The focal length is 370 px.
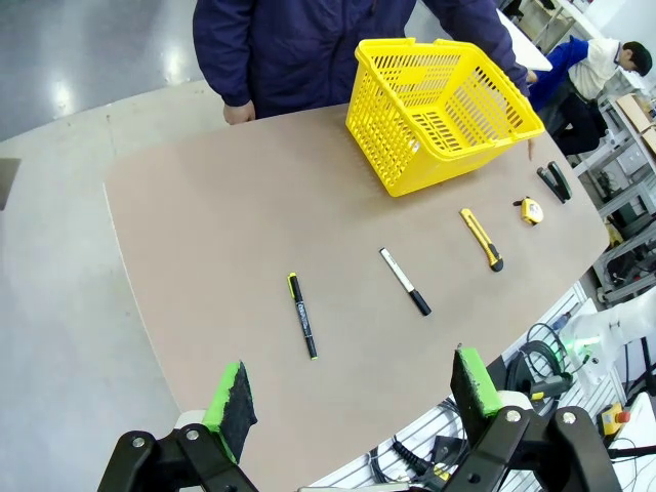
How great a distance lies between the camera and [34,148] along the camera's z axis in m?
1.360

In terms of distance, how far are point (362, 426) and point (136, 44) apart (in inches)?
90.85

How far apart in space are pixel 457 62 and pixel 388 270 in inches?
19.27

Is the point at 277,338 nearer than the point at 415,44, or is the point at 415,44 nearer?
the point at 277,338

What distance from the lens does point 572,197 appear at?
0.905 m

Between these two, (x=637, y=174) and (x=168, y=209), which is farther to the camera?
(x=637, y=174)

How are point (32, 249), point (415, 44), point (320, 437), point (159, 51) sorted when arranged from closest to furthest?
point (320, 437) < point (415, 44) < point (32, 249) < point (159, 51)

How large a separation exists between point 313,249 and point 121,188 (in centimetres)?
33.6

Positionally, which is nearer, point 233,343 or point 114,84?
point 233,343

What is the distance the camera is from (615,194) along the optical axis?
2.612 meters

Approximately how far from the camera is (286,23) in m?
0.592

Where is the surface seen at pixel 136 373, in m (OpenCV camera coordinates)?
(-0.707, 0.456, 1.195)

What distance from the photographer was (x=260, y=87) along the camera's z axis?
0.743m

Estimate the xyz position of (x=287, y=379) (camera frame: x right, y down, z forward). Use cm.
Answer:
(-5.8, 18.5, 50.6)

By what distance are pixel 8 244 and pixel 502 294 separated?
179.9 centimetres

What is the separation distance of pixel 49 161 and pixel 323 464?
68.71 inches

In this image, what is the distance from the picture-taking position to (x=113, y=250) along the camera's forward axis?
1332 millimetres

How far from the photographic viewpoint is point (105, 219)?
1.364 m

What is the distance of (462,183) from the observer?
0.764m

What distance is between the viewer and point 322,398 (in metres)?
0.510

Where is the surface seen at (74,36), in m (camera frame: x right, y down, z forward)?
(-1.626, -1.370, 1.684)

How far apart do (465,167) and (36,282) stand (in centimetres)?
156.4

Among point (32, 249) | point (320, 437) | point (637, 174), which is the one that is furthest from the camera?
point (637, 174)
